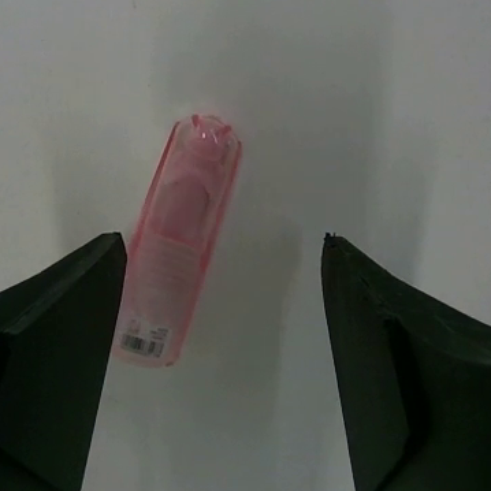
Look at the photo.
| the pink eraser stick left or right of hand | left |
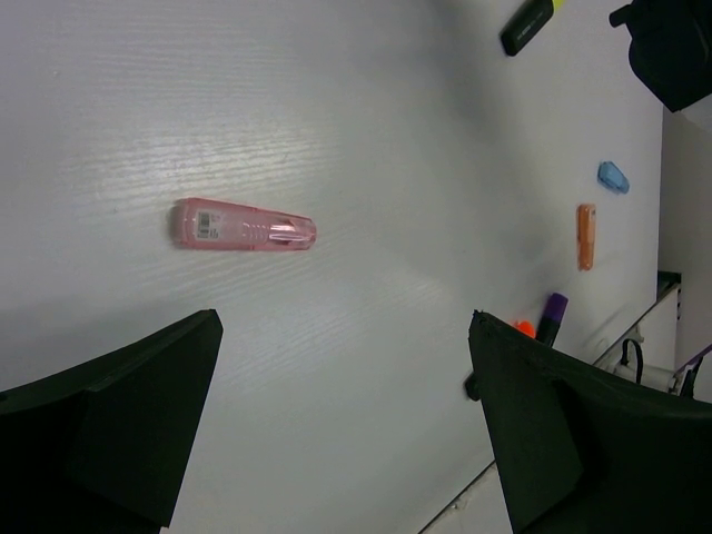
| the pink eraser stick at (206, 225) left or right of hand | left |
